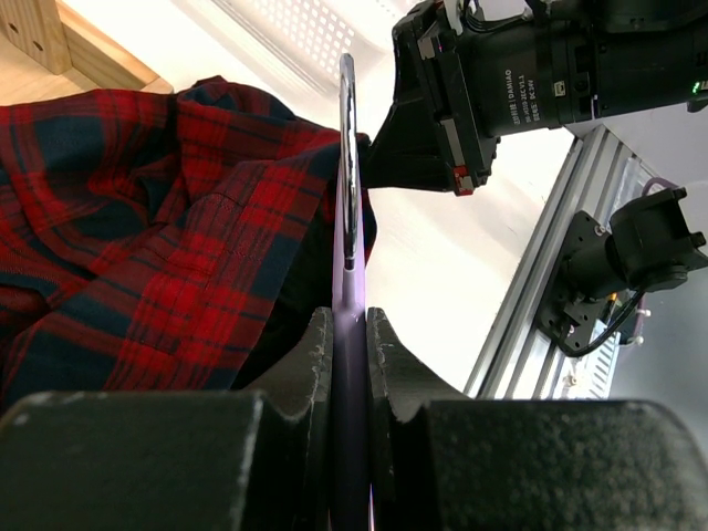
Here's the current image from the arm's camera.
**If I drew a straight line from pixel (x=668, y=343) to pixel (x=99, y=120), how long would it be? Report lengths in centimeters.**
66.7 centimeters.

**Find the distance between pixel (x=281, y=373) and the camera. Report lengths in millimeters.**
90 millimeters.

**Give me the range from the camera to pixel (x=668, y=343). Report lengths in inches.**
21.7 inches.

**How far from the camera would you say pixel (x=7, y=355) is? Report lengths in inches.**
9.0 inches.

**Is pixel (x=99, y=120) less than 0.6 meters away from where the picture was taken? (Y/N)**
Y.

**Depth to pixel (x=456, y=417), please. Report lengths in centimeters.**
3.6 centimeters.

